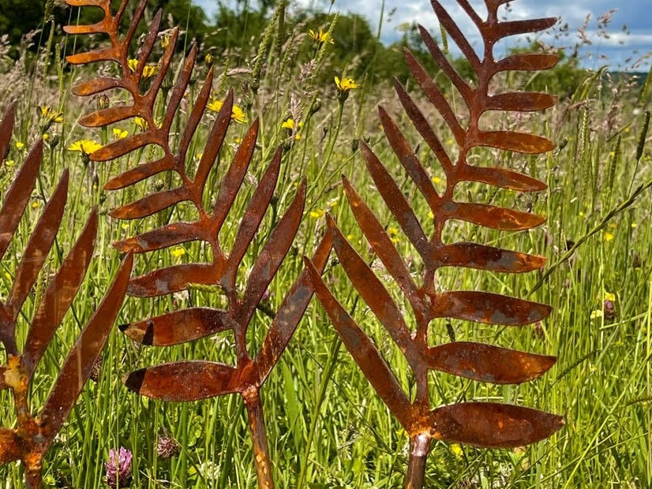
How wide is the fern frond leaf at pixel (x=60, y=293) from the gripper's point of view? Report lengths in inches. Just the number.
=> 1.0
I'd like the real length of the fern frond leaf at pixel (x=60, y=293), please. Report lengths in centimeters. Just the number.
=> 14.0
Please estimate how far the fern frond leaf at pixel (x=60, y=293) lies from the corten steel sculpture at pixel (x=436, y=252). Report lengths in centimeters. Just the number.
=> 30.9
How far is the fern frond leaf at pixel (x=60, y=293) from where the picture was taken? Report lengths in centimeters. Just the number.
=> 87.7
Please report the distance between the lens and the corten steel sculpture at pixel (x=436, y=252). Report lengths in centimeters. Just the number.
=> 89.8
